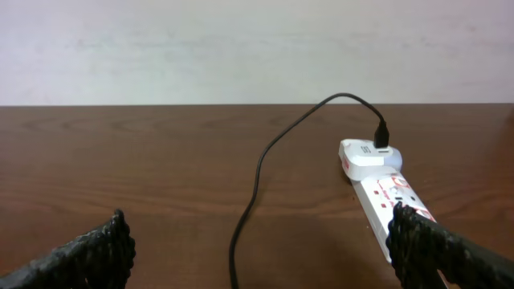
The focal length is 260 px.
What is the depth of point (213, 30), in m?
0.535
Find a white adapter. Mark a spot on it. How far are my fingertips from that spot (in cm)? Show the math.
Where the fingertips would meet: at (253, 239), depth ≈ 9.5 cm
White adapter: at (372, 164), depth ≈ 31.8 cm
Forward = object depth - fingertip depth = 31.8 - 9.5 = 22.3 cm
Right of the fingertips ≈ 14.4 cm
Down from the fingertips ≈ -0.8 cm
Total distance = sqrt(forward^2 + right^2 + down^2) = sqrt(22.3^2 + 14.4^2 + (-0.8)^2) = 26.6 cm
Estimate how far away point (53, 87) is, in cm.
61.5
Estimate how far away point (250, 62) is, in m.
0.566
